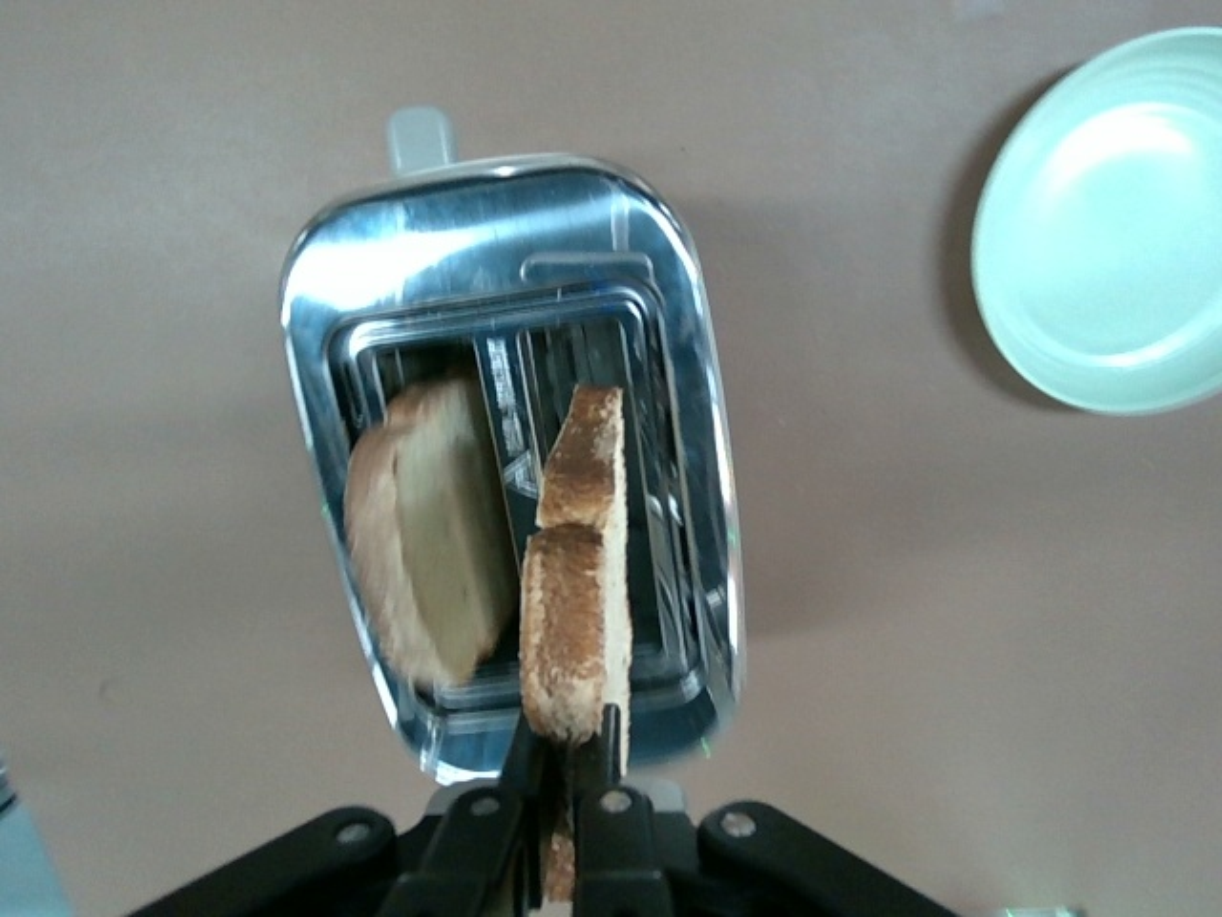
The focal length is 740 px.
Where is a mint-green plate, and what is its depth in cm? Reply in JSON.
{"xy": [1096, 243], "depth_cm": 41.7}
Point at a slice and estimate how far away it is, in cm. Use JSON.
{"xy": [426, 526], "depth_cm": 24.9}
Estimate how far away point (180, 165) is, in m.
0.41
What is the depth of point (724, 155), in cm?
40.8
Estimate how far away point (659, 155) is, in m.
0.41
